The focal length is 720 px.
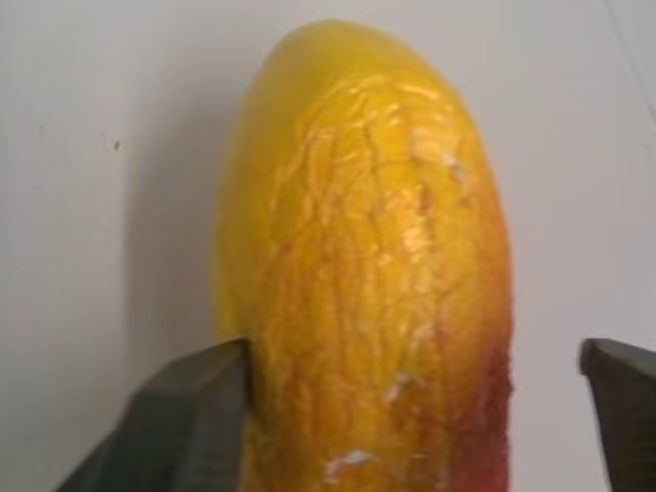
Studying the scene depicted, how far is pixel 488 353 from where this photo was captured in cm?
8.9

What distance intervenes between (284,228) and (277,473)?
30 mm

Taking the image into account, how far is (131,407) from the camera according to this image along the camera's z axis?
7.2 centimetres

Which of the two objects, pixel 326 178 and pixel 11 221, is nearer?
pixel 326 178

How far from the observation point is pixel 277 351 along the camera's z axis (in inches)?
3.41

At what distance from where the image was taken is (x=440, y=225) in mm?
87

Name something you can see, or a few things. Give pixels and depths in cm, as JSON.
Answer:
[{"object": "mango", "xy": [367, 369], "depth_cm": 8.4}]

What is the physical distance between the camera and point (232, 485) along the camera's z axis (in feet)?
0.26

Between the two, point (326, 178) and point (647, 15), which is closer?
point (326, 178)

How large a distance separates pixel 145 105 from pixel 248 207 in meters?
0.07

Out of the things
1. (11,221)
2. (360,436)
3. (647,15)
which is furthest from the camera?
(647,15)

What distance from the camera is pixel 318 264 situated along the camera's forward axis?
86mm

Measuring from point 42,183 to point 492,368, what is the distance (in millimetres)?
89

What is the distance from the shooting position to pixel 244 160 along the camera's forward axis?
9.6cm

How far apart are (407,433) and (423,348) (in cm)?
1.0

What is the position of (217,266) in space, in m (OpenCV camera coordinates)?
(-0.015, 0.003, 0.100)

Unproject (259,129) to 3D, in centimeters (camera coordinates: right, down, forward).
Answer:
(-0.9, -1.5, 9.5)

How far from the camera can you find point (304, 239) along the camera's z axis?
8.6cm
